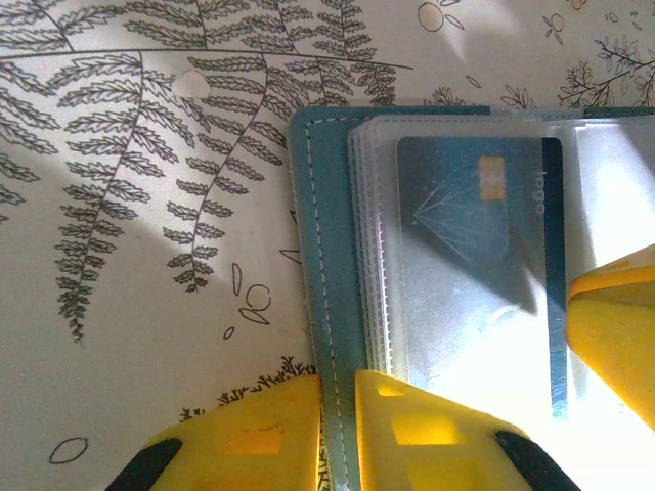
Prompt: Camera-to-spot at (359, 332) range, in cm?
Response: 9.2 centimetres

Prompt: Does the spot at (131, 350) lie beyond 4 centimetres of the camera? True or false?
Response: True

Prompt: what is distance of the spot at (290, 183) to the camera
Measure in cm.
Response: 9.2 centimetres

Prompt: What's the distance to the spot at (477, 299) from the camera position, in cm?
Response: 10.0 centimetres

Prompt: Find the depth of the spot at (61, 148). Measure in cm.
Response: 7.3 centimetres

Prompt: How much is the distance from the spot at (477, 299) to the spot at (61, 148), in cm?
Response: 9.6 centimetres

